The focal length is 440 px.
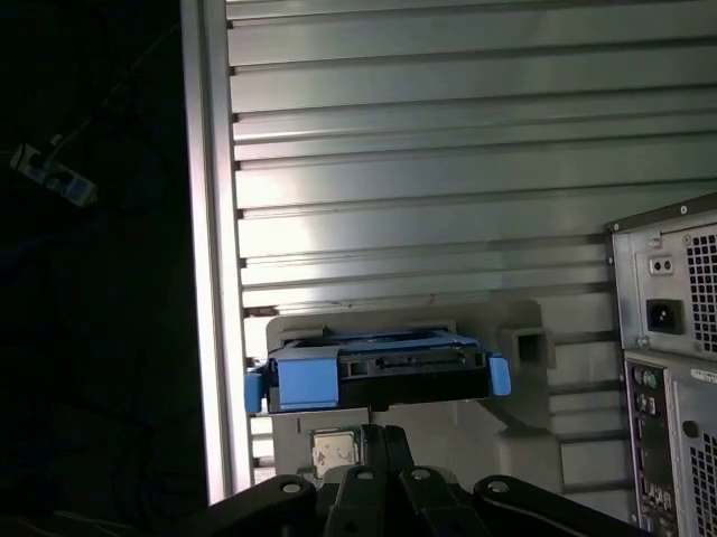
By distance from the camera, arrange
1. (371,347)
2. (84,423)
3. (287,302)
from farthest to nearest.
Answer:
1. (84,423)
2. (287,302)
3. (371,347)

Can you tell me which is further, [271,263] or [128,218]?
[128,218]

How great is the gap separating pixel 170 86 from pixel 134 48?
144 millimetres

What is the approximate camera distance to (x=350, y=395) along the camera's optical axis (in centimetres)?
19.8

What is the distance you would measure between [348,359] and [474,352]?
57mm

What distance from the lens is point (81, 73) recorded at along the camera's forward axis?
3.859 feet

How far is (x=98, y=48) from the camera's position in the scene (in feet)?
3.878

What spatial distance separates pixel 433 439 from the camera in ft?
1.129

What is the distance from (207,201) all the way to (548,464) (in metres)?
0.297

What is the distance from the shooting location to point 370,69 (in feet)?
1.188

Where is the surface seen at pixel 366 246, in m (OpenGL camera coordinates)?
(0.007, 0.022, -0.357)

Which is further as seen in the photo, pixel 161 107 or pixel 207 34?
pixel 161 107

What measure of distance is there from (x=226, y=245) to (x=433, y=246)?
16.5 cm

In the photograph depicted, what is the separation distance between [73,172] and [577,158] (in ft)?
4.053

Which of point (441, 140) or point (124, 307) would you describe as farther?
point (124, 307)

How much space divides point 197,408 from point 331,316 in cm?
94.9

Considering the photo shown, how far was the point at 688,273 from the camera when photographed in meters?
0.290

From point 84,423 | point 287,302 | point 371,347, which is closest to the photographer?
point 371,347

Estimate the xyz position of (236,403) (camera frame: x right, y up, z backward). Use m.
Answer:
(-0.096, -0.102, -0.350)

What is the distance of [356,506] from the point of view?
0.094 meters

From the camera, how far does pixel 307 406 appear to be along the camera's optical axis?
0.193 meters

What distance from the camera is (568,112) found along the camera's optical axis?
14.29 inches

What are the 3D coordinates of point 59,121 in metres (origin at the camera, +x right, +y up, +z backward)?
(-0.795, 0.408, -1.166)
